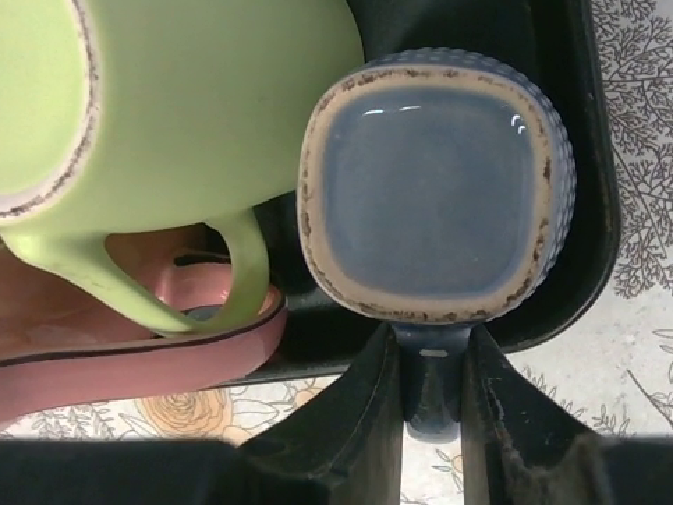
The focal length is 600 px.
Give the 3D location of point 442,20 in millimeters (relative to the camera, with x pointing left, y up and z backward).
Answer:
(-32, 69, -178)

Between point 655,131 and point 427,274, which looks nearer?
point 427,274

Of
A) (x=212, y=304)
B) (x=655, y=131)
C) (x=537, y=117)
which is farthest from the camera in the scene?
(x=212, y=304)

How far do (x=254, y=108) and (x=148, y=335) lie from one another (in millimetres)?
66

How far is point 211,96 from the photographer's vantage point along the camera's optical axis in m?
0.12

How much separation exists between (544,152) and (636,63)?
0.09 meters

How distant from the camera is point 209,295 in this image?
0.683 ft

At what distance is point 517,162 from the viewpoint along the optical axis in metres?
0.10

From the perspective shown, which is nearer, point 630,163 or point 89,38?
point 89,38

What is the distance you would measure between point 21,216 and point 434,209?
73 millimetres

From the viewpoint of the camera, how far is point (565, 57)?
155 millimetres

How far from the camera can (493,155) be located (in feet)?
0.34

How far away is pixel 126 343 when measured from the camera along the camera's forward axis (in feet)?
0.51

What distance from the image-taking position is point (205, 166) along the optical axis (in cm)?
13.3

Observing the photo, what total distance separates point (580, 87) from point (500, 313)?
2.89 inches

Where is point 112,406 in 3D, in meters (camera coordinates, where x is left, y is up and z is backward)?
(0.090, -0.063, -0.262)

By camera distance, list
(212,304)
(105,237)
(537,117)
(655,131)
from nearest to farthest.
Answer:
(537,117) < (105,237) < (655,131) < (212,304)

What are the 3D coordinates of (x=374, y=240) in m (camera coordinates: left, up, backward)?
(-0.007, 0.002, -0.109)

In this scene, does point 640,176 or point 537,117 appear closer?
point 537,117

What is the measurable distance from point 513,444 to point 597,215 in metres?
0.11

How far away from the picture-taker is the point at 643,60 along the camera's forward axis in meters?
0.16

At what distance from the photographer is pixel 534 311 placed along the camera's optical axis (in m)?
0.17

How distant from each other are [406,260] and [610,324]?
0.11 meters
